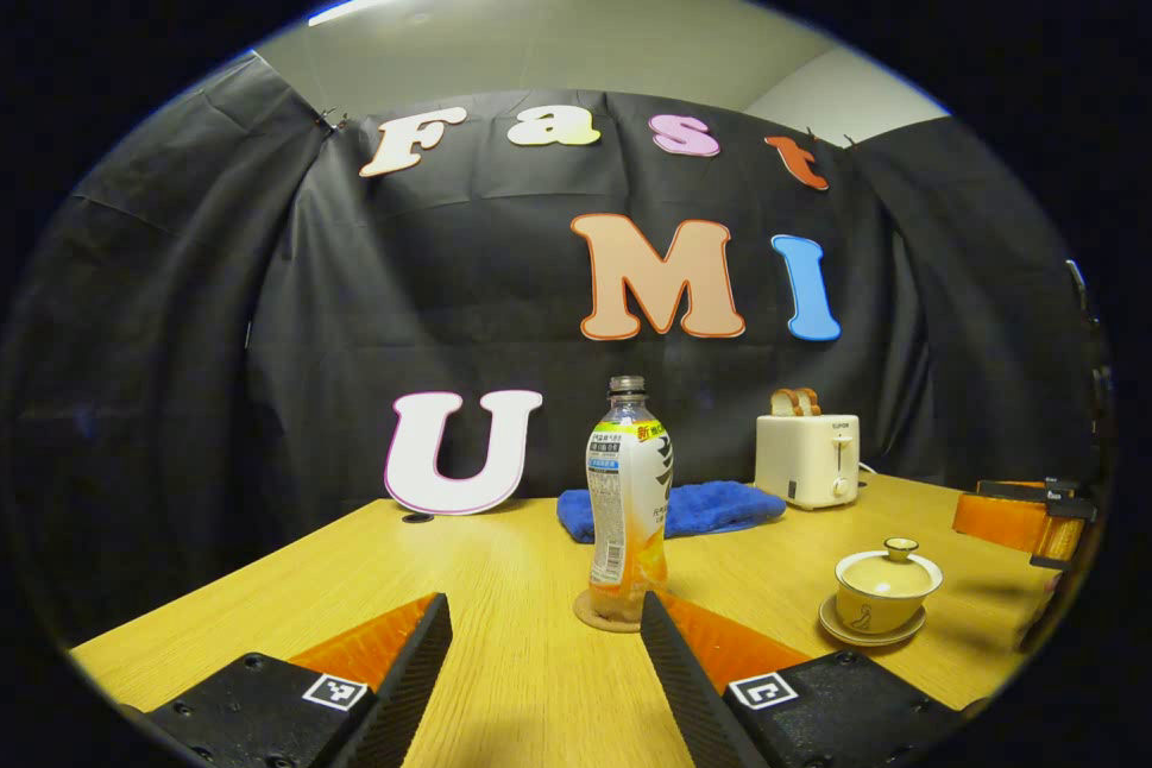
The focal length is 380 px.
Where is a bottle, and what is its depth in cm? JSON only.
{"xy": [629, 449], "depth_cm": 24.5}
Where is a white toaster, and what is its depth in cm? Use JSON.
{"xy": [804, 444], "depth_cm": 49.5}
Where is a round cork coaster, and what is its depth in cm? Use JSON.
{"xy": [587, 616], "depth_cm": 26.8}
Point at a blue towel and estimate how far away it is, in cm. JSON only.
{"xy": [719, 507], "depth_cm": 49.1}
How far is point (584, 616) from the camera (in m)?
0.27
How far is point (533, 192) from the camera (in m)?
0.72
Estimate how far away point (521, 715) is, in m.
0.15
